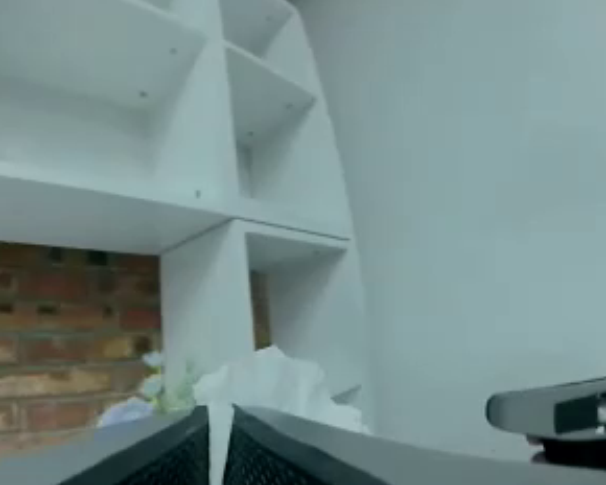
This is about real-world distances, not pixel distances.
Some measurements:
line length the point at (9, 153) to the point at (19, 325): 28.8 cm
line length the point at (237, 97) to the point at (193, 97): 15.8 cm
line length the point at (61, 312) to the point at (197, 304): 25.2 cm
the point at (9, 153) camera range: 34.8 cm
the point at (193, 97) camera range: 46.2 cm
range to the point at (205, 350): 40.3 cm
